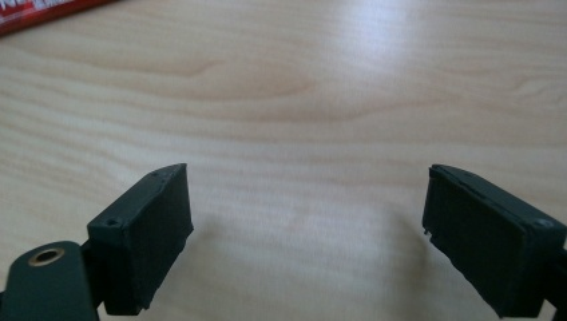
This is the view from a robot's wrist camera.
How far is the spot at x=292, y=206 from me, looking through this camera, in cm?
11.4

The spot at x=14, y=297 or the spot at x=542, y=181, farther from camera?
spot at x=542, y=181

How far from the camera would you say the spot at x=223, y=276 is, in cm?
10.2

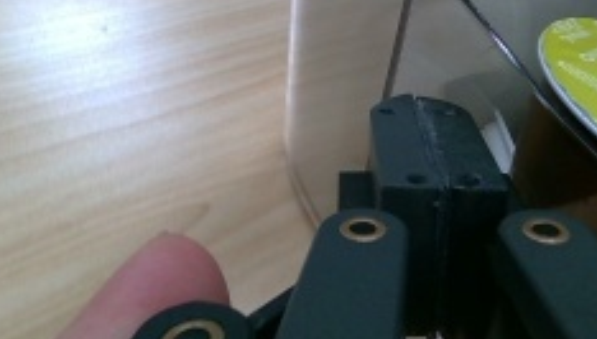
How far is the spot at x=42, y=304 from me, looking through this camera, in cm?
17.4

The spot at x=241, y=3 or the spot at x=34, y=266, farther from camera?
spot at x=241, y=3

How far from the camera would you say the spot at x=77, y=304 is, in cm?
17.5

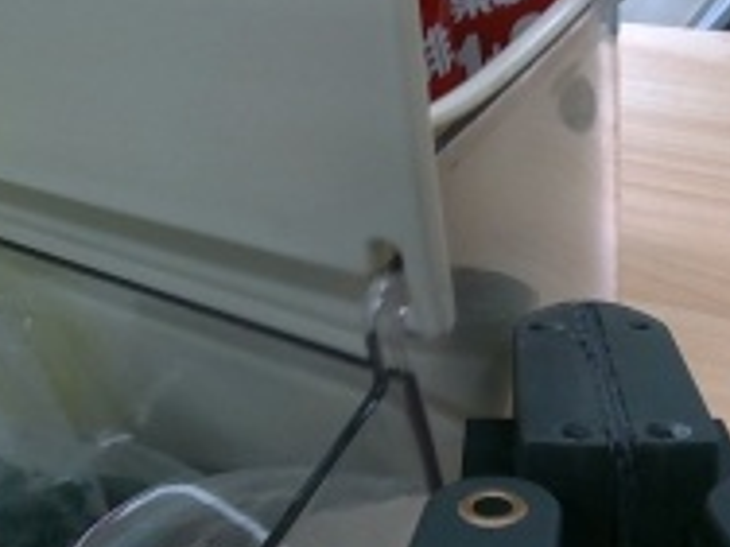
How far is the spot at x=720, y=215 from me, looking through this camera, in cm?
27.5

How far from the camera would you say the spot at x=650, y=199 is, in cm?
29.2

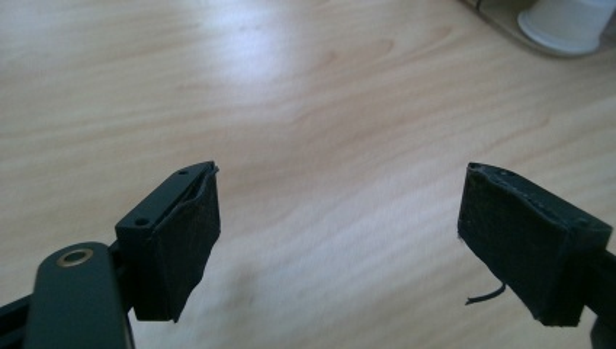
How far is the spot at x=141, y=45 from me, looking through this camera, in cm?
20.1

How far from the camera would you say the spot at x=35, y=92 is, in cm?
17.5

